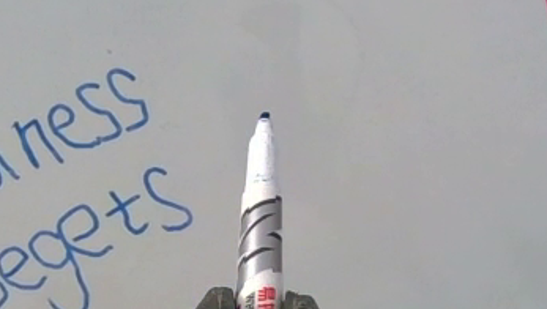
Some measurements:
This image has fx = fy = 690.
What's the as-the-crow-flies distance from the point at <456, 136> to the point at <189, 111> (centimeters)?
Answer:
13.5 centimeters.
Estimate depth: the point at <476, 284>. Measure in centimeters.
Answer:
35.6 centimeters.
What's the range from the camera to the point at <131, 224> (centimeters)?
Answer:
35.8 centimeters.
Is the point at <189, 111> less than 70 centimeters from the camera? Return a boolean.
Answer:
True
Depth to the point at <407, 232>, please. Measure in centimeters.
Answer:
35.1 centimeters.
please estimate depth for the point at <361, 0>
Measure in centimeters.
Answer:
33.9 centimeters.
